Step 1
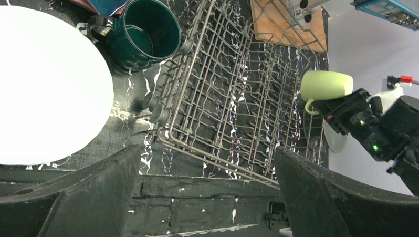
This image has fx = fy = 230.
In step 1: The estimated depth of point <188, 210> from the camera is 0.43 m.
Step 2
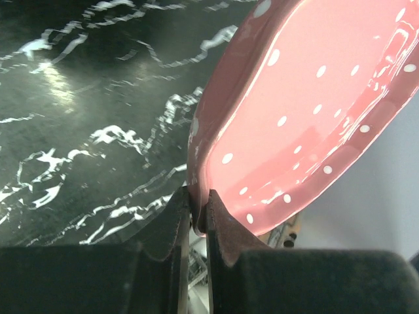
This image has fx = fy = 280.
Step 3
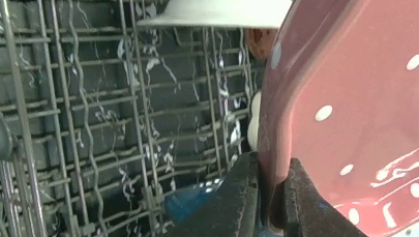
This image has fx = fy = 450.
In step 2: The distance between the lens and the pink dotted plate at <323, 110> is 0.18 m.
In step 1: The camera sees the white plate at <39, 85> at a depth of 0.29 m.
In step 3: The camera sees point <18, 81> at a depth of 0.28 m.
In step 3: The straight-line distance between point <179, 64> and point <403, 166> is 0.34 m.
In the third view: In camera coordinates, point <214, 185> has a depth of 0.54 m.
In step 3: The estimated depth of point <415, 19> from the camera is 0.15 m.
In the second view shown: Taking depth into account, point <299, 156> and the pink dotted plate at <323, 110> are 0.04 m apart.
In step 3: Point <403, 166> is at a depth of 0.21 m.
